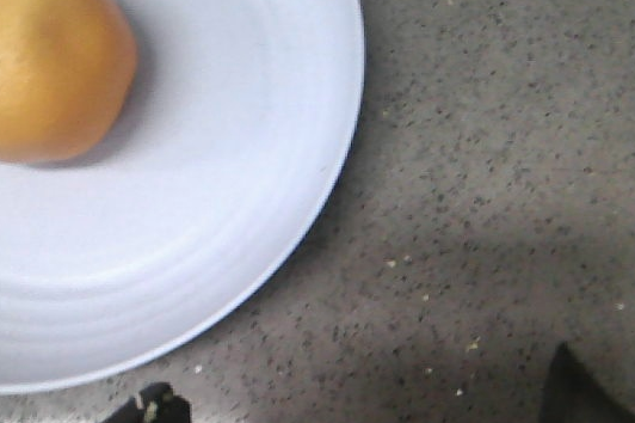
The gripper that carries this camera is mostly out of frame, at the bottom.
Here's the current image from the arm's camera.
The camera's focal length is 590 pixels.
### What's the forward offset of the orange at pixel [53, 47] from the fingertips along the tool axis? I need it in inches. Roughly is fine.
4 inches.

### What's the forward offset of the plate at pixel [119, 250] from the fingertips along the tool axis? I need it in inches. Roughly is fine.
4 inches.

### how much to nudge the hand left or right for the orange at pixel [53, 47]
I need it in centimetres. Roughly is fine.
10 centimetres to the left.

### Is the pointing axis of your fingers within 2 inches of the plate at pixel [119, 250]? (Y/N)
N.

